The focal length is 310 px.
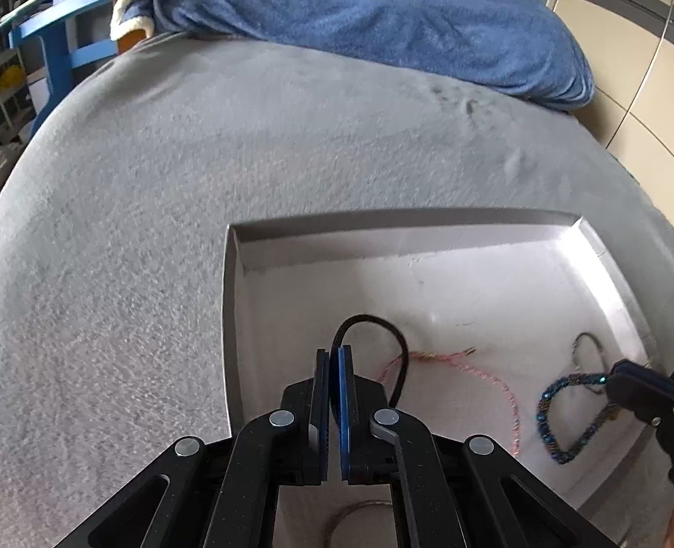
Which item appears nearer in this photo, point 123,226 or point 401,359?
point 401,359

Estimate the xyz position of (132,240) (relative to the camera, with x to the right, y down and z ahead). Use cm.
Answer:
(-13.3, -2.3, 16.6)

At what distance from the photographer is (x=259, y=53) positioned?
462 mm

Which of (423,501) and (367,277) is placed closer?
(423,501)

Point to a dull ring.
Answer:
(364, 546)

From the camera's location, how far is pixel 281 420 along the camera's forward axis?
2.95 inches

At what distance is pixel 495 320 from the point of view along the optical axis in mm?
173

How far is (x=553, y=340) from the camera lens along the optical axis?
0.170m

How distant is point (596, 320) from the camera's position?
187 millimetres

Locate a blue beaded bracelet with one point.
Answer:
[557, 431]

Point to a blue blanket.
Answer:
(384, 15)

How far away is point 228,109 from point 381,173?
190 millimetres

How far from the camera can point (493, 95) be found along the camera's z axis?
1.893 ft

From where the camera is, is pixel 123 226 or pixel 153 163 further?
pixel 153 163

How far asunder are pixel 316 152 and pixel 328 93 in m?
0.160

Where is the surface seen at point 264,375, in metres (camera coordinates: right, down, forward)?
(-0.033, 0.047, 0.133)

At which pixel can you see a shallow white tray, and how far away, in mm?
(236, 312), 127 mm

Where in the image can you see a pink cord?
(485, 375)

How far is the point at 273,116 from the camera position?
11.32 inches

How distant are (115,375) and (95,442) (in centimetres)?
3.7

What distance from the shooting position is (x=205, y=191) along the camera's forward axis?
0.204 meters

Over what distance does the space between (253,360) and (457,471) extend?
0.334 ft
